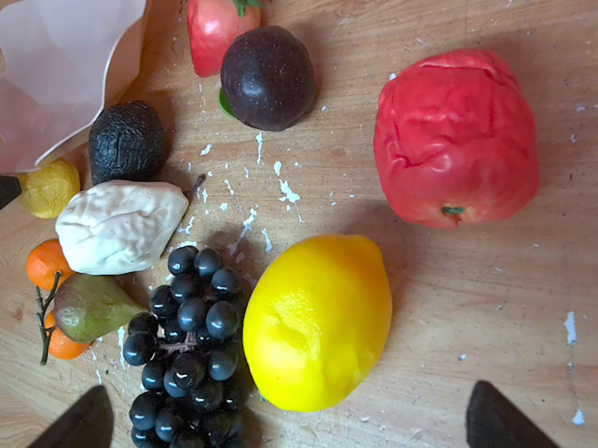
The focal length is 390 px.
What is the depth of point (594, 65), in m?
0.192
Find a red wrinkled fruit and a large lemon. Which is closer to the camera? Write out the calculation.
Red wrinkled fruit: at (453, 127), depth ≈ 15.3 cm
Large lemon: at (321, 305), depth ≈ 17.6 cm
Comparison: 15.3 < 17.6
Answer: red wrinkled fruit
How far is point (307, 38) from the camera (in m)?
0.290
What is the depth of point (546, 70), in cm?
20.2
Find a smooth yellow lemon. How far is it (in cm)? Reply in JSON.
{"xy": [48, 186], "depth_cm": 36.5}
